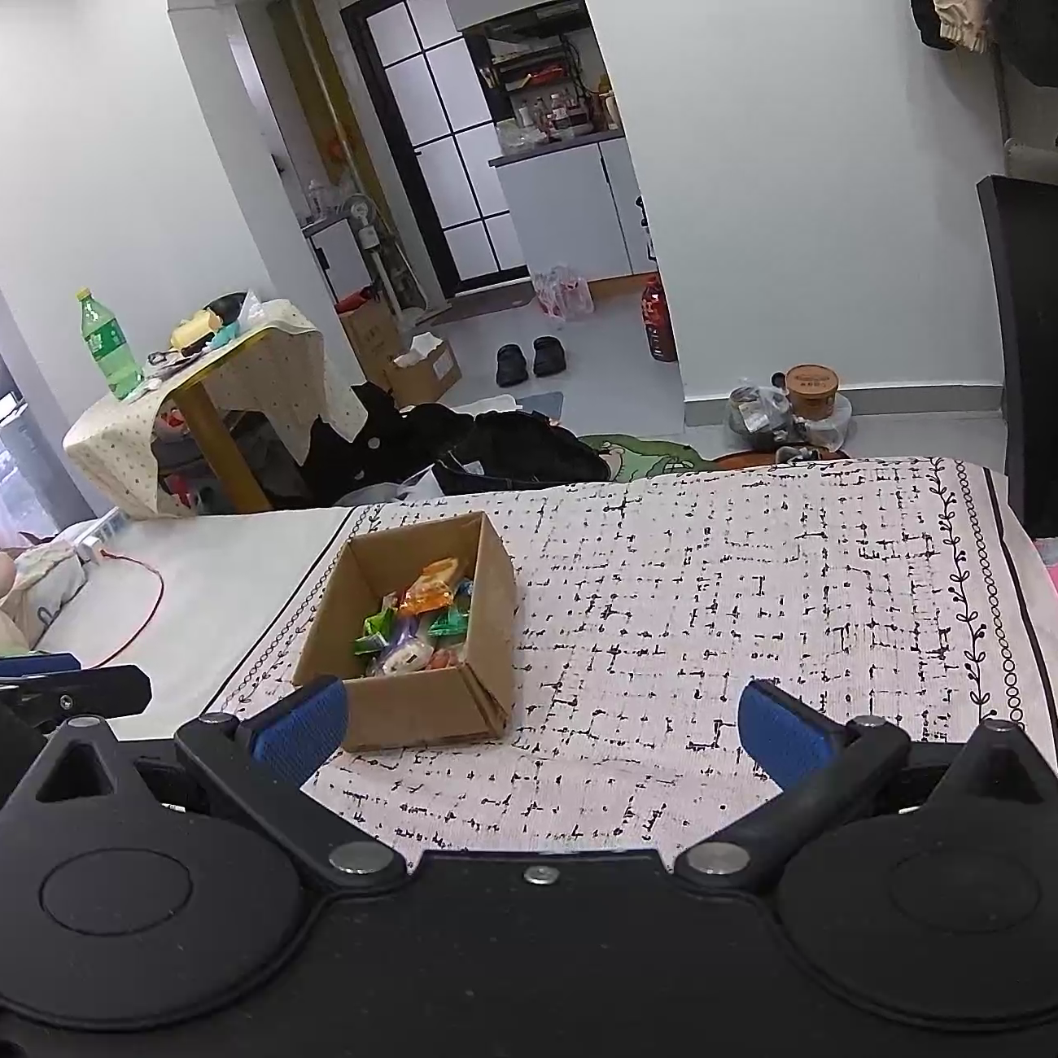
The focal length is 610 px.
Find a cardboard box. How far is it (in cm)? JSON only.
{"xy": [463, 703], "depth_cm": 45.2}
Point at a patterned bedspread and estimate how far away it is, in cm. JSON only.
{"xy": [888, 589], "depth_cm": 46.1}
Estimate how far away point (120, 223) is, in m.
1.360
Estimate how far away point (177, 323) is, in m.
1.642
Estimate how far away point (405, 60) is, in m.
2.477
